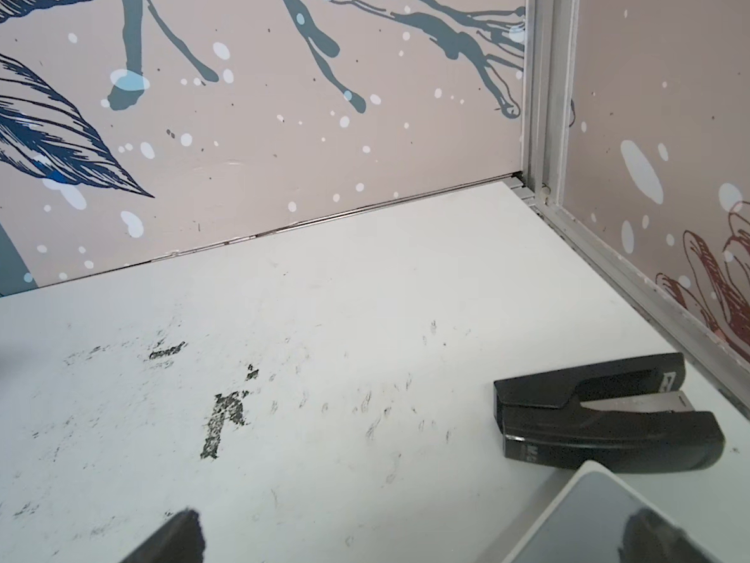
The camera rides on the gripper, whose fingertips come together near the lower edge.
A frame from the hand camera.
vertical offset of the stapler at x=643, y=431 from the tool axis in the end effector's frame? Down by 6 centimetres.
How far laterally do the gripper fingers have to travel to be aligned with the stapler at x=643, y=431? Right by 11 centimetres.
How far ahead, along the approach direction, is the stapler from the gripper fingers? About 9 centimetres.
